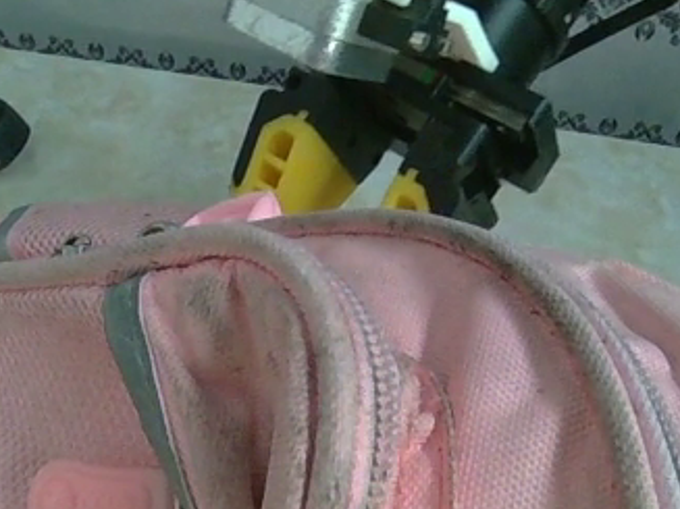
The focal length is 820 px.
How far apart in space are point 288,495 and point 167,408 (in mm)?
26

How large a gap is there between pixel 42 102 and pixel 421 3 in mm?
398

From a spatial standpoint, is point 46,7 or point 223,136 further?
point 46,7

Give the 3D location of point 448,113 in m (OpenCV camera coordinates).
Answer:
(0.035, -0.046, 0.280)

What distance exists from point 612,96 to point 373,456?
0.626 meters

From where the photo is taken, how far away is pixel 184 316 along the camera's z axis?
10.1cm

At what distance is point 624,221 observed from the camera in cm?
52.9

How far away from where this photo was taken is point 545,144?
294 mm

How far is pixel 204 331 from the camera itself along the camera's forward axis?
0.327 ft

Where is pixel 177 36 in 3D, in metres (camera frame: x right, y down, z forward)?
(-0.131, -0.173, 0.672)

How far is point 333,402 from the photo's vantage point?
8.1cm

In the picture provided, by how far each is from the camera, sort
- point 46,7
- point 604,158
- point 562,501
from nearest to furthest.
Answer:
point 562,501, point 604,158, point 46,7

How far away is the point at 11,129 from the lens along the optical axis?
1.659ft

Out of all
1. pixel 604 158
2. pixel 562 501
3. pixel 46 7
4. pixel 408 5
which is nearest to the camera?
pixel 562 501

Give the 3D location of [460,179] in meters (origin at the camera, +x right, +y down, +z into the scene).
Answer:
(0.040, -0.024, 0.282)

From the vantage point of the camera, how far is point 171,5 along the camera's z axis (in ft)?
2.153

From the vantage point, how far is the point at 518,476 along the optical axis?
94 millimetres

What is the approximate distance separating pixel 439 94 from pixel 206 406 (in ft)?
0.664

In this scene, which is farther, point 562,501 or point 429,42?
point 429,42

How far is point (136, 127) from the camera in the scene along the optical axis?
1.814ft

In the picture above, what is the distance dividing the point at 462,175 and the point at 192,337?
0.195 meters

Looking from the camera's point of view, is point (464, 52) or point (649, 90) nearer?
point (464, 52)
